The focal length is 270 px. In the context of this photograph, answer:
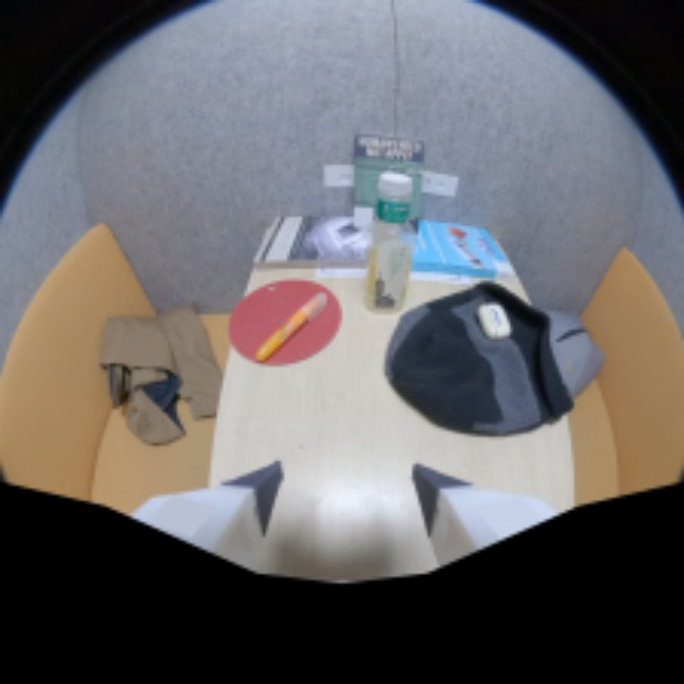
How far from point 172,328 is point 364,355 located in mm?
622

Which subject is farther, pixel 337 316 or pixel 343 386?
pixel 337 316

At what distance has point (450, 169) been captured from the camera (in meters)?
0.449

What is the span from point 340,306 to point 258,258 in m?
0.203

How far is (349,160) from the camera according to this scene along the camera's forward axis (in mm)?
461

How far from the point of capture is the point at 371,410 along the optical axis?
11.78 inches

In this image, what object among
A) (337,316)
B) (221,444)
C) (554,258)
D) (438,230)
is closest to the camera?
(221,444)

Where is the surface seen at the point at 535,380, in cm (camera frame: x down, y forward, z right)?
(4.9, 28.5, 25.9)

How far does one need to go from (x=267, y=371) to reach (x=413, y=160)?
1.562ft

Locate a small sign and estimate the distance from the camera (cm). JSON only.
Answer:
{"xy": [389, 166], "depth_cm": 43.8}

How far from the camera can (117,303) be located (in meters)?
0.628

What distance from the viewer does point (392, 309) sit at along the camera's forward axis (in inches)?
15.40

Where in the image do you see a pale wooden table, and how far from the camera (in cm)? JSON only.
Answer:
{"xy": [328, 413], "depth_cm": 29.7}

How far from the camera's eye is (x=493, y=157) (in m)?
0.400

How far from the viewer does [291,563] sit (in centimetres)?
18.9

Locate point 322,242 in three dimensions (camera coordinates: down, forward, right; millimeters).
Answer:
(-198, 496, -39)

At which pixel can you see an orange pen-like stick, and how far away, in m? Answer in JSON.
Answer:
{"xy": [291, 328], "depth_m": 0.360}

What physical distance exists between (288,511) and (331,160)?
603 mm

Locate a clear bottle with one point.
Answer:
(392, 242)

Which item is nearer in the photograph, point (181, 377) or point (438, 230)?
point (438, 230)

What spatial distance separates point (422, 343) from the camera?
305mm
